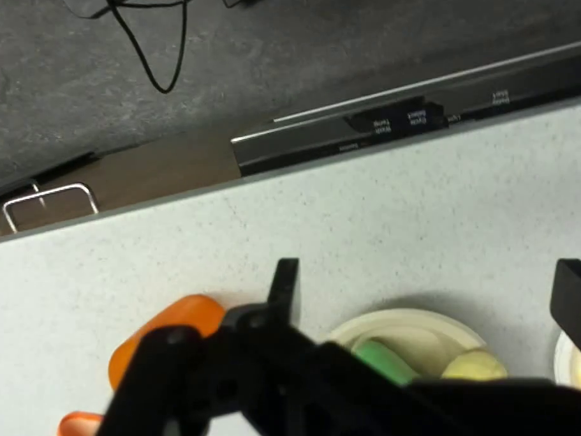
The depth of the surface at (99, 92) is 1383 mm.
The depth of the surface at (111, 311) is 424 mm.
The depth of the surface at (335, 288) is 381 mm.
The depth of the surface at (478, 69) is 361 mm.
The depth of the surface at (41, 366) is 459 mm.
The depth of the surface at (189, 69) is 1308 mm.
